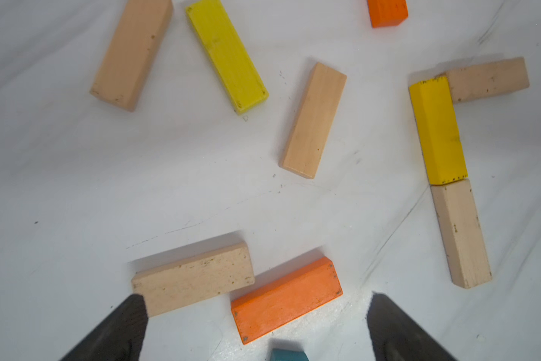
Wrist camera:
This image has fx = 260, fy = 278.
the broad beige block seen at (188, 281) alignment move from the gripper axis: 0.05m left, then 0.07m down
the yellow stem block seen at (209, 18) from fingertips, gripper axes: 0.04m left, then 0.09m up, then 0.17m forward
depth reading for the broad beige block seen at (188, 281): 0.19m
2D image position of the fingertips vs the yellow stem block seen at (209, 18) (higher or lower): lower
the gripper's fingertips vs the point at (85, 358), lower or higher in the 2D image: higher
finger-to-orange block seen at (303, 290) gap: 0.12m
